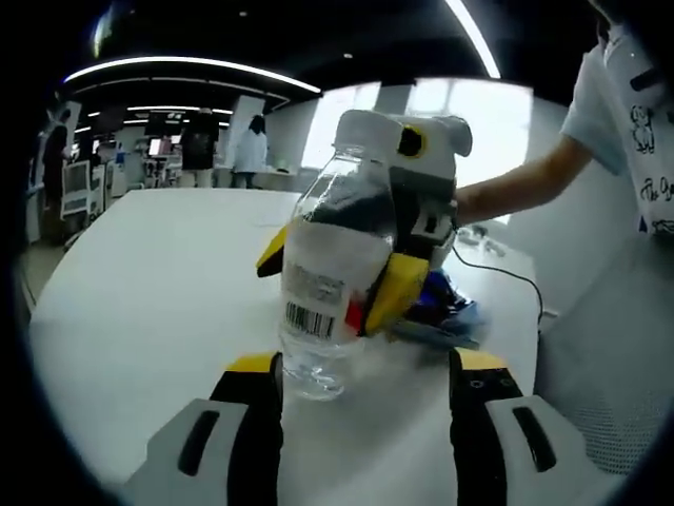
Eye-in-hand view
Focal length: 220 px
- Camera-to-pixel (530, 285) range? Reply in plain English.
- 0.600m or so.
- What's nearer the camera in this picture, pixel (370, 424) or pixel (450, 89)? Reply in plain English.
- pixel (370, 424)
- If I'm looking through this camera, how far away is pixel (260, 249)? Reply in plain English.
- 0.354m.
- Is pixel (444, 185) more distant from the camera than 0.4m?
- no
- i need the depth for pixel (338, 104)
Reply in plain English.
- Depth: 3.400m.
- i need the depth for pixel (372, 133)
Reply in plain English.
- That's 0.087m.
